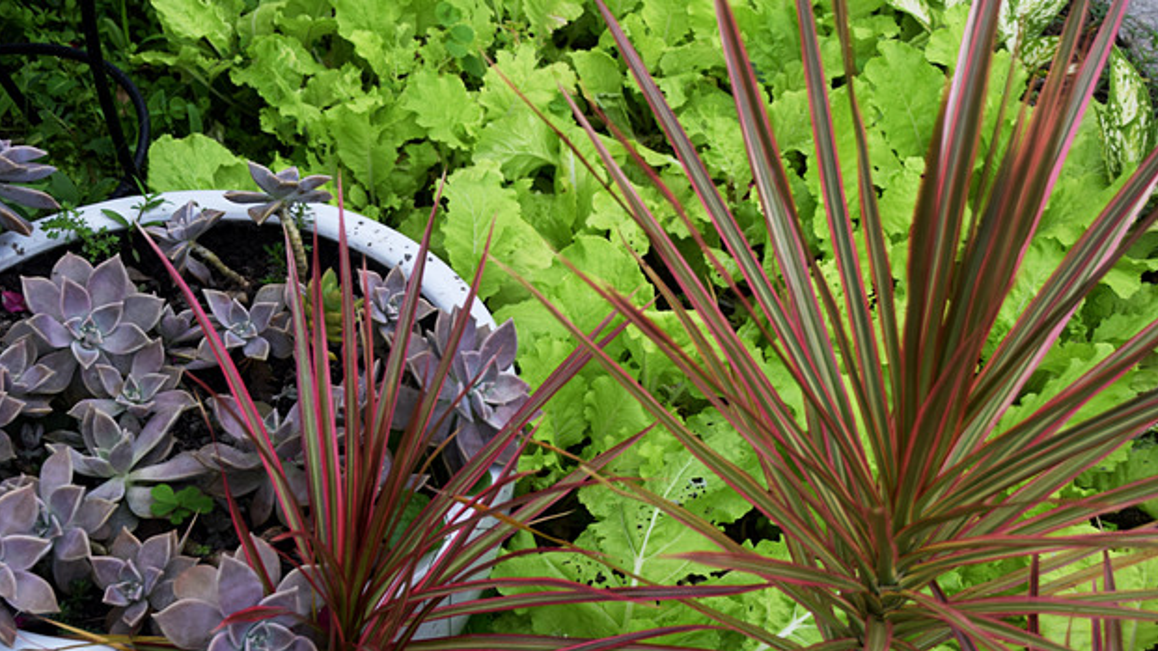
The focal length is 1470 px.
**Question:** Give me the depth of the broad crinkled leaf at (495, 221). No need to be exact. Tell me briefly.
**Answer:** About 102 centimeters.

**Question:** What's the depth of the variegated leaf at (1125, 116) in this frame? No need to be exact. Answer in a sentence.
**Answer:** It's about 118 centimeters away.

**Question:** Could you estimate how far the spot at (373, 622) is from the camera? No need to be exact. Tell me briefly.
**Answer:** 76 centimeters, roughly.

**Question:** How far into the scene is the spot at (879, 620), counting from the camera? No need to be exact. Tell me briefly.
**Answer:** 70 centimeters or so.

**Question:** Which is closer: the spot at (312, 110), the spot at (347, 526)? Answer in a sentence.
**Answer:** It's the spot at (347, 526).

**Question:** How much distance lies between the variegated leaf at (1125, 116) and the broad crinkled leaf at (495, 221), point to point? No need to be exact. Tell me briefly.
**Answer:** ~54 centimeters

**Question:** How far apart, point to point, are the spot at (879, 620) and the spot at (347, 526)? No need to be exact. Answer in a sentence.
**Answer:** My estimate is 27 centimeters.

